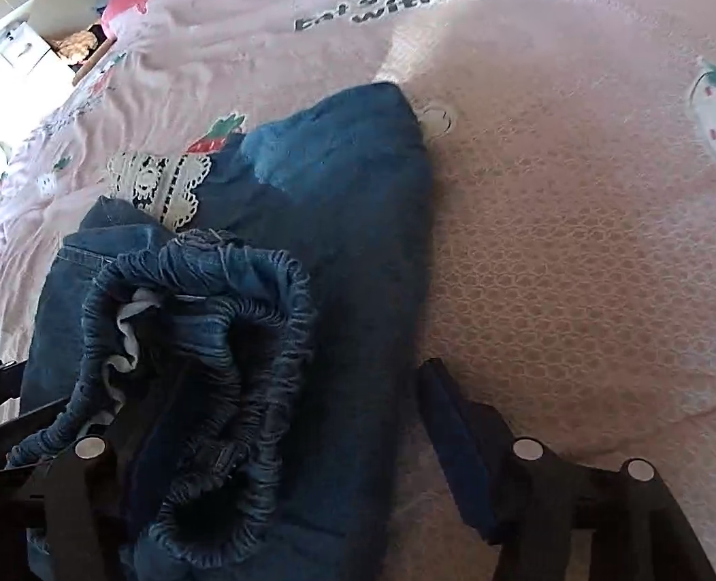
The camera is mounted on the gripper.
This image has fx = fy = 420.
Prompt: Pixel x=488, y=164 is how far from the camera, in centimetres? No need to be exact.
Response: It's about 15 centimetres away.

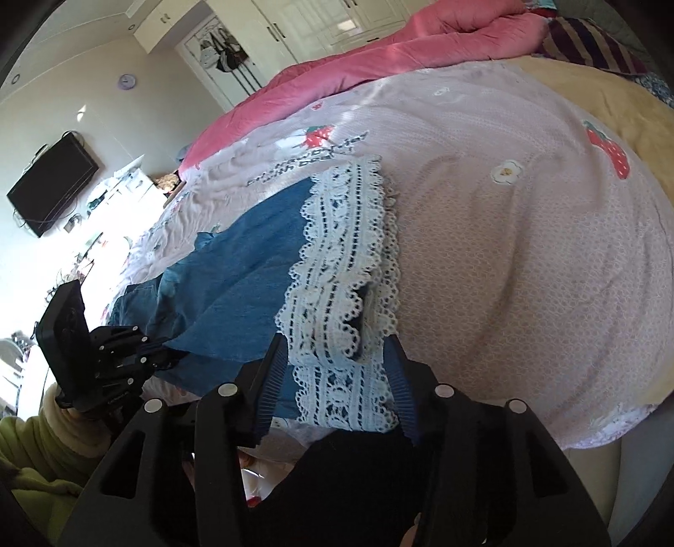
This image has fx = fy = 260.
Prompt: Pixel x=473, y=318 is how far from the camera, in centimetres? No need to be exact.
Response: It's about 13 centimetres away.

